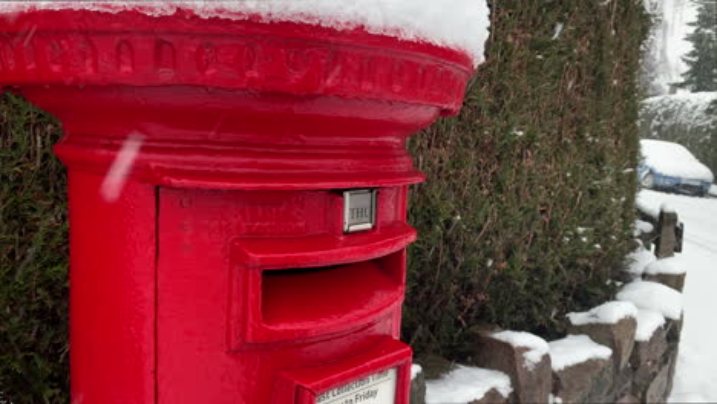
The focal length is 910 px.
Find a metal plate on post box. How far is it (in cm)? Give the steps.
Position in the image: (359, 210)
Edges: (354, 231), (362, 190)
Apparent size = sqrt((362 - 354)**2 + (231 - 190)**2) = 42 px
Physical size ~ 5.6 cm
Depth = focal length * physical size / apparent size = 910 * 5.6 / 42 = 121.3 cm
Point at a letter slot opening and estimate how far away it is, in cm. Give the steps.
Position in the image: (330, 294)
Edges: (262, 305), (402, 282)
Apparent size = sqrt((402 - 262)**2 + (305 - 282)**2) = 142 px
Physical size ~ 19.3 cm
Depth = focal length * physical size / apparent size = 910 * 19.3 / 142 = 123.7 cm
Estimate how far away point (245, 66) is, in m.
1.115
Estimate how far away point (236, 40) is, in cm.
111.0
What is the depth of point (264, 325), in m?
1.179
